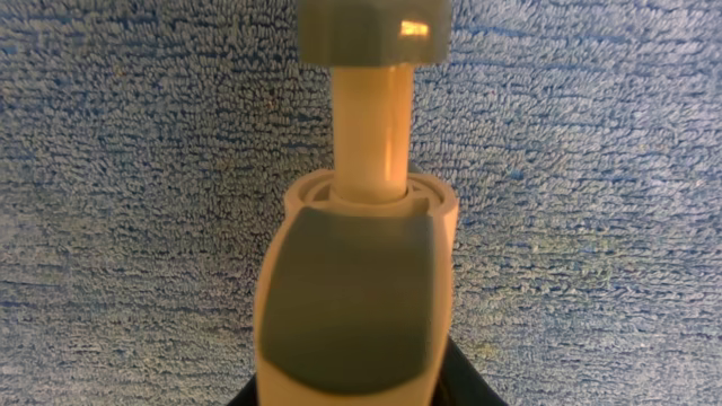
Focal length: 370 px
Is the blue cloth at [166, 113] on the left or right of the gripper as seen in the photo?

Easy: left.

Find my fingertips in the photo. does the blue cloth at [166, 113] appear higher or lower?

The blue cloth at [166, 113] is higher in the photo.

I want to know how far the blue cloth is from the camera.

About 4 inches.

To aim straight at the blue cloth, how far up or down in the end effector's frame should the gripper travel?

Approximately 2 inches up.

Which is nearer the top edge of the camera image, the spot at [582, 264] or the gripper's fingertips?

The spot at [582, 264] is closer to the top edge than the gripper's fingertips.

